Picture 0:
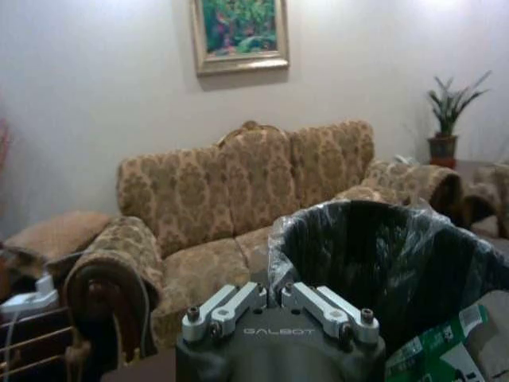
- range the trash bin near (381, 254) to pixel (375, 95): 257 cm
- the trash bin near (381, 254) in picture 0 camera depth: 34 cm
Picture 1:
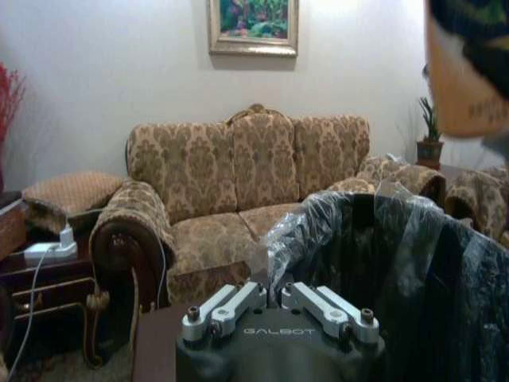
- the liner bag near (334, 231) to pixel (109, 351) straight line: 151 cm
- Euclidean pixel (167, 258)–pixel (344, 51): 219 cm
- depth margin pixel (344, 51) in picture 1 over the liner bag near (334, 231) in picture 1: 219 cm
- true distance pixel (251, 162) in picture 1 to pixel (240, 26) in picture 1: 88 cm
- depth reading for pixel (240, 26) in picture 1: 217 cm
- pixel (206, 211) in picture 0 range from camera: 184 cm
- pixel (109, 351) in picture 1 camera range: 139 cm
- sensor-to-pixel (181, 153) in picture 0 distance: 185 cm
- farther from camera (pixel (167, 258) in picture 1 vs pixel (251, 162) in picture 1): pixel (251, 162) in picture 1
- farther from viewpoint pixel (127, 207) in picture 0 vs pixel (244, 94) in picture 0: pixel (244, 94) in picture 0
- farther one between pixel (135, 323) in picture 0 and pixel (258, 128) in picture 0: pixel (258, 128) in picture 0
